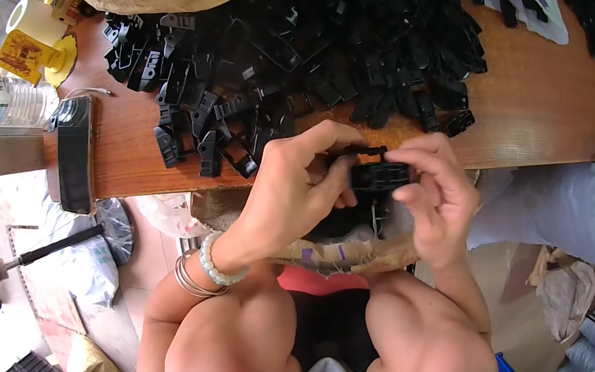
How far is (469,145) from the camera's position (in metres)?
0.263

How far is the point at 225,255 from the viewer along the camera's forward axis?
0.210 meters

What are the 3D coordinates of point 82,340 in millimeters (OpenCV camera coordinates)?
(-1243, 915, 969)

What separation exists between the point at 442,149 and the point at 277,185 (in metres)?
0.126

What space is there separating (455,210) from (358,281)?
0.401 metres

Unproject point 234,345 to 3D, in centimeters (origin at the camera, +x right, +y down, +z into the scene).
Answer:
(-4.7, 12.3, 17.4)

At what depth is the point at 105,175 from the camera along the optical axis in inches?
11.18

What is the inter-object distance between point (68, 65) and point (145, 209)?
419 mm

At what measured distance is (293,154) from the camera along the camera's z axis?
0.577 feet

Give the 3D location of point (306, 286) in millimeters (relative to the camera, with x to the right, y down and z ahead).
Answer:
(18, 194, 493)

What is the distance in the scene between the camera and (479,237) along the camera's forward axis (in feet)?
2.505

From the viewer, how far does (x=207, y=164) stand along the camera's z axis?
0.855 ft

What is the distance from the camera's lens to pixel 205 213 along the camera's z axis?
32.5 centimetres

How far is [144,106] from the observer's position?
0.272 m

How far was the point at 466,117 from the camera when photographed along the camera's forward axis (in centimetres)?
24.9

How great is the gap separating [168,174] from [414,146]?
257 mm
